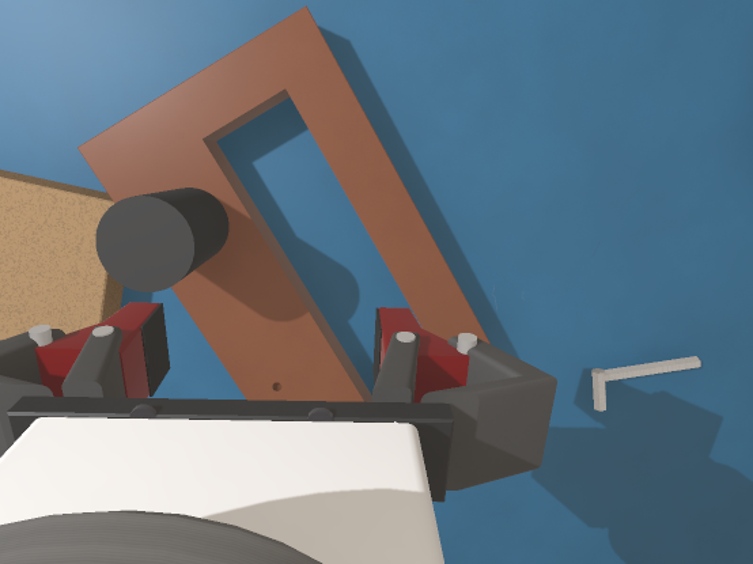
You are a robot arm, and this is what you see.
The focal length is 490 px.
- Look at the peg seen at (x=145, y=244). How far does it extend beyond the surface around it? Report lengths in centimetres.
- 6.2 cm.
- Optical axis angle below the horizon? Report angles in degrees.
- 76 degrees.
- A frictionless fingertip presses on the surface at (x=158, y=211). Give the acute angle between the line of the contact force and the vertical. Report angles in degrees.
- 0 degrees.
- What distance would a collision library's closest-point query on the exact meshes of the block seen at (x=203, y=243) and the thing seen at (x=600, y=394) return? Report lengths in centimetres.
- 6.7 cm.
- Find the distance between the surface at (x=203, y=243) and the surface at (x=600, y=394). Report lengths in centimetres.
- 25.4 cm.
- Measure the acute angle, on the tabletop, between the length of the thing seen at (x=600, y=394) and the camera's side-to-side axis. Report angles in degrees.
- 8 degrees.
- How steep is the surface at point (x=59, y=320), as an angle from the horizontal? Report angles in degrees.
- 0 degrees.
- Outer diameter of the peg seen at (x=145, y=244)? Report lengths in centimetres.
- 3.9 cm.
